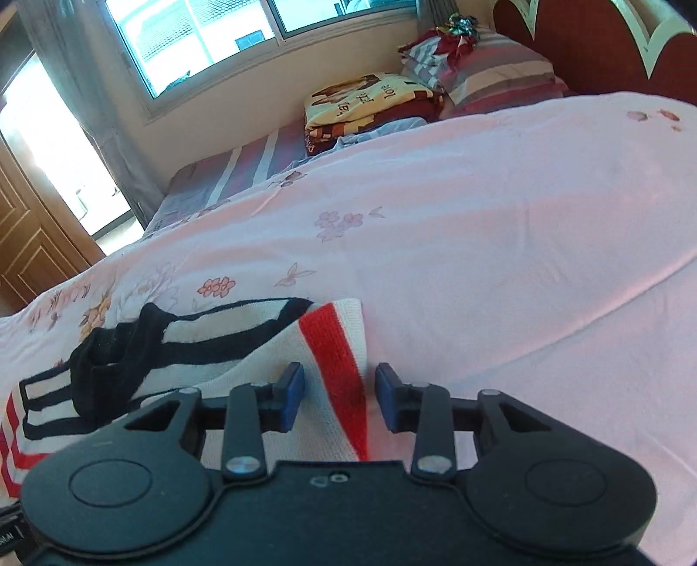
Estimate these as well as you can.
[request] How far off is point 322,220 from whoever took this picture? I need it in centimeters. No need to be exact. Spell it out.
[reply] twenty-seven centimetres
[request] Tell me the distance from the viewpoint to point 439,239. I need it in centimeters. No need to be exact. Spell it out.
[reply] twenty-one centimetres
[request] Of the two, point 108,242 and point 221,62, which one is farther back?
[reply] point 108,242
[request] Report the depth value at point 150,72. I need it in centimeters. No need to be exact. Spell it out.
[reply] one hundred twenty-six centimetres
